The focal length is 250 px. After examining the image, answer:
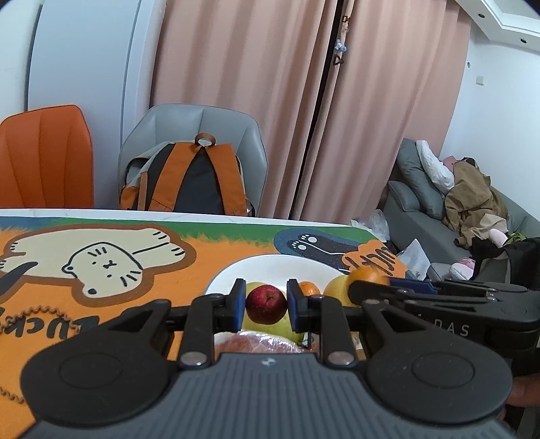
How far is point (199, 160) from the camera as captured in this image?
0.68 m

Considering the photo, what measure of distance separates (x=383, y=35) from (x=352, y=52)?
336 mm

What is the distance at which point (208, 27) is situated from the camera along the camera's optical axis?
1.03m

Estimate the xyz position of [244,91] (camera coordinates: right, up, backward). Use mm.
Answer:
(-127, 759, -1279)

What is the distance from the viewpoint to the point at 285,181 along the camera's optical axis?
5.386 ft

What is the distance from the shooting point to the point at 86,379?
1.63 inches

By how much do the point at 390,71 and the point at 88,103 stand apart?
182.8 cm

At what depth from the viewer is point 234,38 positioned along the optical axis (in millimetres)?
1100

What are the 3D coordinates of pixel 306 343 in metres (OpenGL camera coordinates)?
(0.037, -0.110, -0.214)

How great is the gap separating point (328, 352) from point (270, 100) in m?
1.50

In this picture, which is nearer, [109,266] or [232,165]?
[109,266]

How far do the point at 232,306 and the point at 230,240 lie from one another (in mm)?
304

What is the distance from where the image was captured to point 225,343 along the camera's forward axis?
7.09 inches

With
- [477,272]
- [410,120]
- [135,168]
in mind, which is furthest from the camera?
[410,120]

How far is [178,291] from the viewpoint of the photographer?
0.29 metres

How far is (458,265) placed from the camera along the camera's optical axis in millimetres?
897

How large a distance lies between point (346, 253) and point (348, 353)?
40.2cm

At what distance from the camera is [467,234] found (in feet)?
4.42

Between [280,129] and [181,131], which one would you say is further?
[280,129]

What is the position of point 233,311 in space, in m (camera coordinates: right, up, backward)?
(-0.014, -0.036, -0.100)

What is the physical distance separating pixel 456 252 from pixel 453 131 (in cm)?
139.2

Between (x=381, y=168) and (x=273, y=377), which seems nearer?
(x=273, y=377)

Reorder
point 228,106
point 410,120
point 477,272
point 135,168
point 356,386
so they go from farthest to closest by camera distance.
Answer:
point 410,120 > point 228,106 > point 477,272 > point 135,168 > point 356,386
